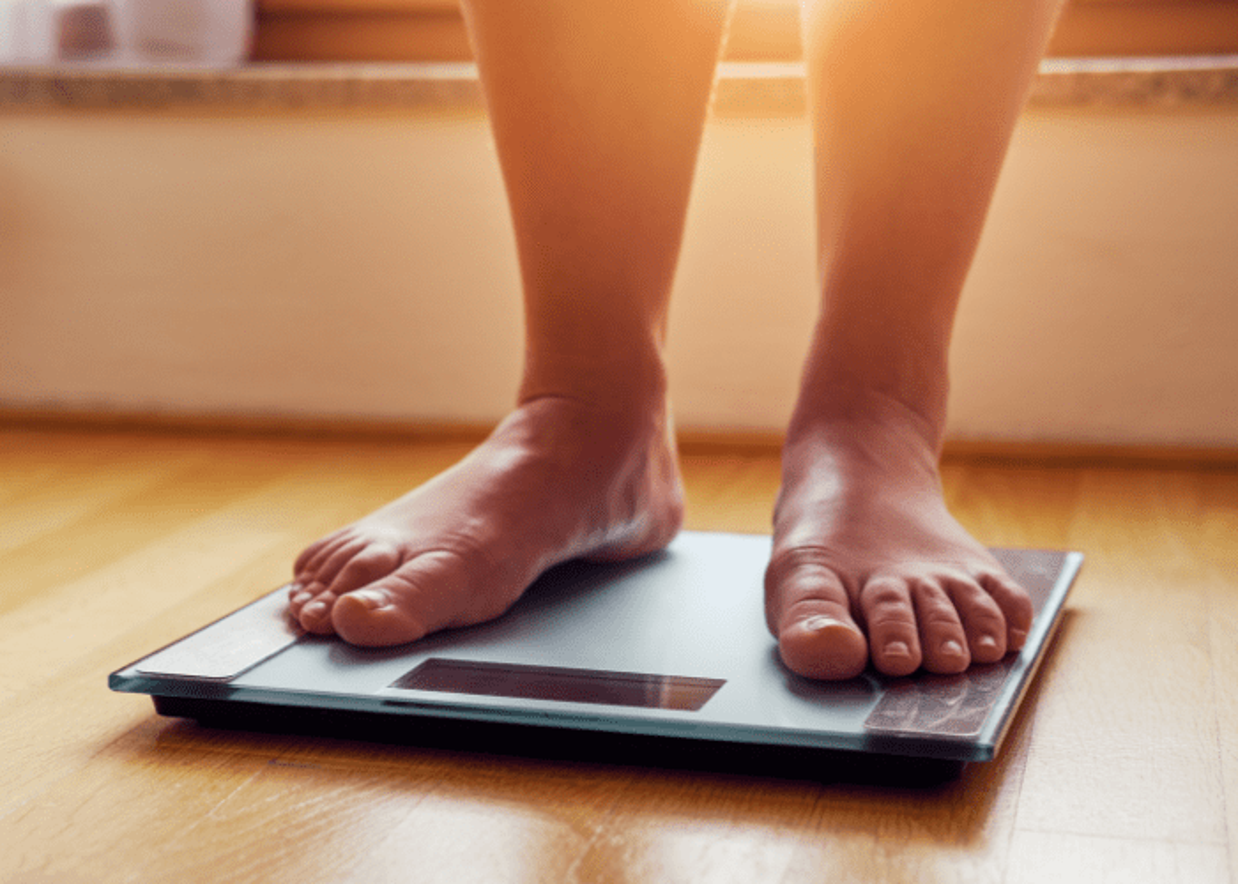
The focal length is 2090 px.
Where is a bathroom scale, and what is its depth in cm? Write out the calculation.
Position in the image: (605, 674)
Edges: (110, 681), (1037, 667)
Size in the image = sqrt((1037 - 110)^2 + (681 - 667)^2) = 927 px
True size: about 31.0 cm
Depth = focal length * true size / size in the image = 2090 * 31.0 / 927 = 69.9 cm
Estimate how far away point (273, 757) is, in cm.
68.0
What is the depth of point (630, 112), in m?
0.84
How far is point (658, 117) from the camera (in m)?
0.84
